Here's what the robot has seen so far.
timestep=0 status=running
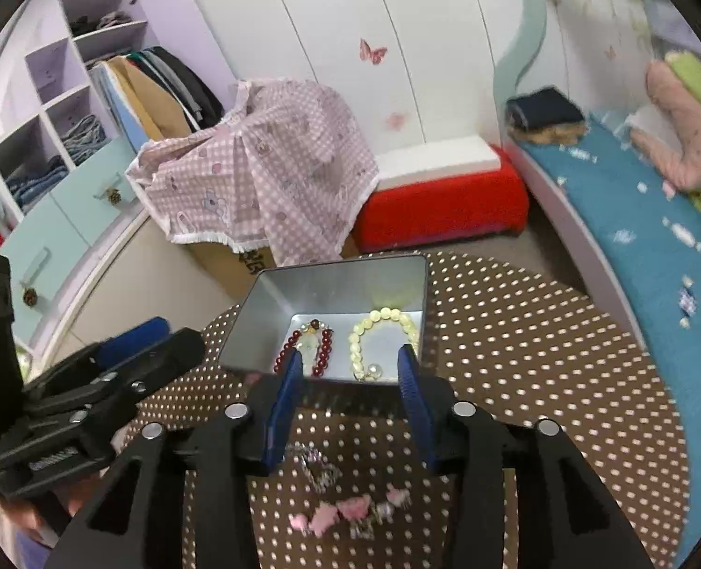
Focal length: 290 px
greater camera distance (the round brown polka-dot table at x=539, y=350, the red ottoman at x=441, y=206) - the red ottoman
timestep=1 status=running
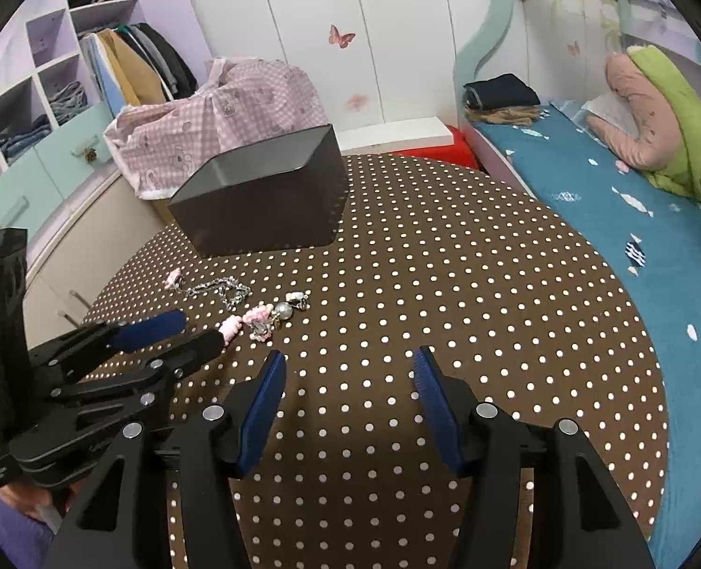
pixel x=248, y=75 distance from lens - 75.4 centimeters
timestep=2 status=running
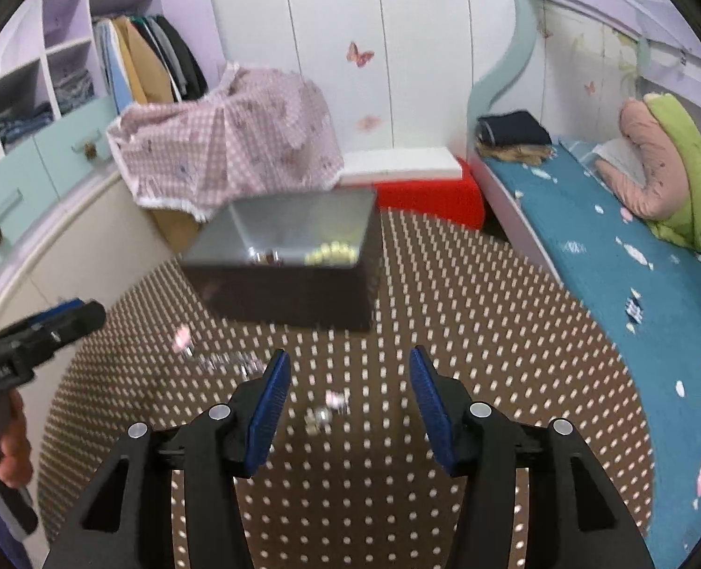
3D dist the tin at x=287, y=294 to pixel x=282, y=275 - 1.8 centimeters
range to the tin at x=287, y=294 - 19.1 centimeters
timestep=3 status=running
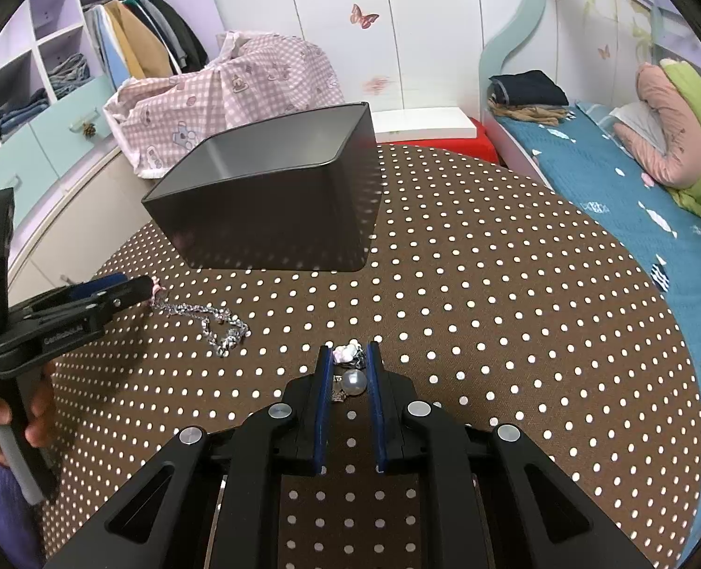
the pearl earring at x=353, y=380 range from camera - 12.5 centimeters
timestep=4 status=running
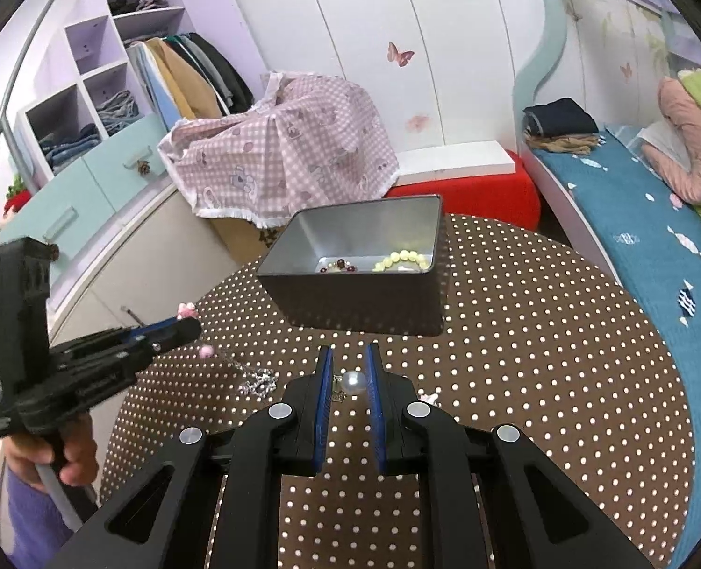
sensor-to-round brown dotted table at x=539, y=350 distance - 17.4 centimeters
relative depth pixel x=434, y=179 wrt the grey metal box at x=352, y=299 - 90.5 centimeters
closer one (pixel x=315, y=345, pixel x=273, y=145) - pixel x=315, y=345
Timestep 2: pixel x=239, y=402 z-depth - 8.1 centimeters
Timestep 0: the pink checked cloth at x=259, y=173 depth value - 62.9 centimeters
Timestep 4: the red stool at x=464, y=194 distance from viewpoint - 109.1 centimeters
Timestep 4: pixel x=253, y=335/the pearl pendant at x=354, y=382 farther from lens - pixel x=253, y=335
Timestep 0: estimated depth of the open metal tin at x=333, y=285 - 23.6 centimeters
